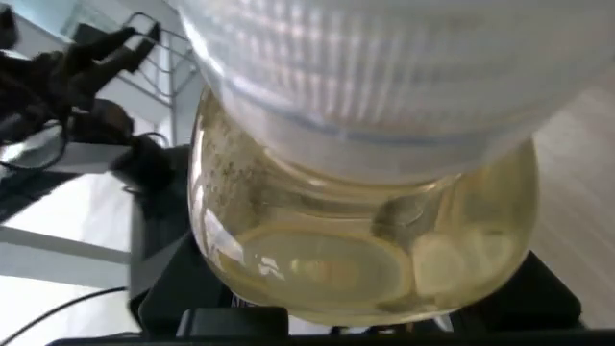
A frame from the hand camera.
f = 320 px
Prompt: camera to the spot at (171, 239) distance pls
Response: 45.4 cm

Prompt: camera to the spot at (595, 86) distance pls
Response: 29.6 cm

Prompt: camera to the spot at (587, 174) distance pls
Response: 27.0 cm

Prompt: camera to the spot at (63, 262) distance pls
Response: 145.6 cm

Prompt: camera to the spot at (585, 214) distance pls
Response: 25.9 cm

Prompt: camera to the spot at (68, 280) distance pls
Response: 153.6 cm

